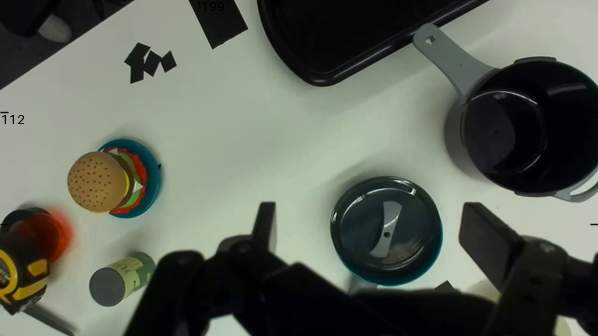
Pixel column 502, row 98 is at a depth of 13.8 inches.
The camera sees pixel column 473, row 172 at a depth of 14.3 inches.
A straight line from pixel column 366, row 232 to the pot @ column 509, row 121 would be 7.4 inches long.
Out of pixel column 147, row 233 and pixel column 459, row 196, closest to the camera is pixel column 459, row 196.
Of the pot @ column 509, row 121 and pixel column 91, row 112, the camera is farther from pixel column 91, row 112.
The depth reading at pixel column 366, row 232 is 14.6 inches.
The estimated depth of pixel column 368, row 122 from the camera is 15.1 inches.
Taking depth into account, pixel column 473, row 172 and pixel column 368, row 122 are 4.8 inches apart.
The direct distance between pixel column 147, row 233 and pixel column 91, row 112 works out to 6.7 inches.
